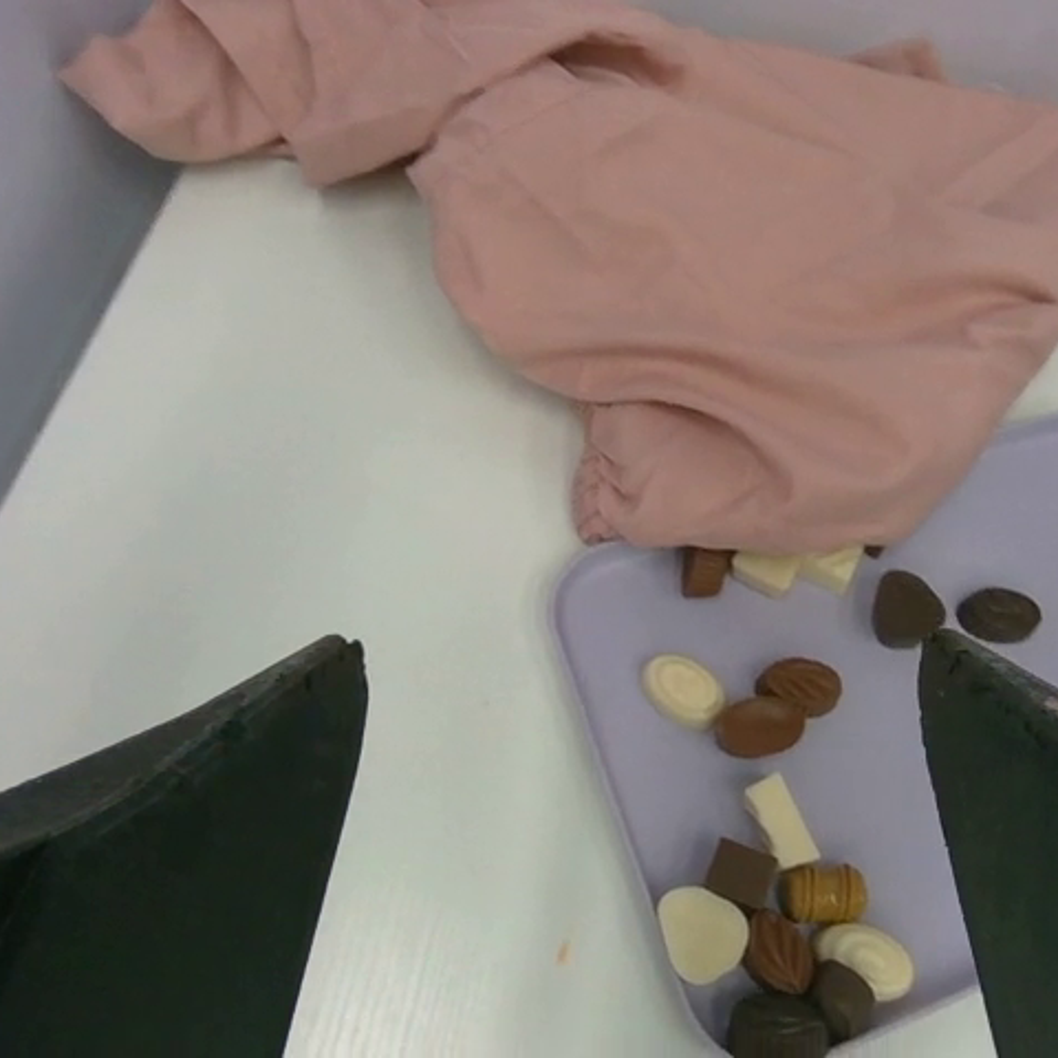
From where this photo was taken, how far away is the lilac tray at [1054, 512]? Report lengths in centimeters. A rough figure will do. 47 cm.
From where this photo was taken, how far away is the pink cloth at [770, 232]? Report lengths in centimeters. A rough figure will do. 47 cm.
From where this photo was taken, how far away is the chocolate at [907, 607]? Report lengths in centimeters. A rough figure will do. 41 cm.
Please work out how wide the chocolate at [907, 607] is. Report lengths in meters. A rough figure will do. 0.03 m, roughly.
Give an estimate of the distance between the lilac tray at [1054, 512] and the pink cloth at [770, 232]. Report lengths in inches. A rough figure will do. About 8 in.
